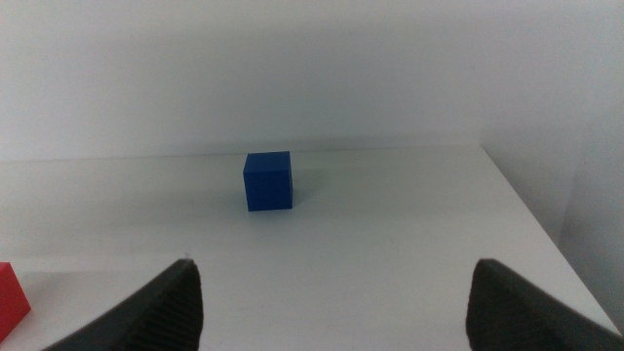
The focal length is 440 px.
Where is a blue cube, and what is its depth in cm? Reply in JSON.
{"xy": [267, 175], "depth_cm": 48.5}
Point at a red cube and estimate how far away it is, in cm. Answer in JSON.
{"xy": [14, 302], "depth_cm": 35.6}
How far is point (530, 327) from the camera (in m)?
0.089
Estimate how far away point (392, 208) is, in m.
0.508
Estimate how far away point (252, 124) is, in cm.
65.4
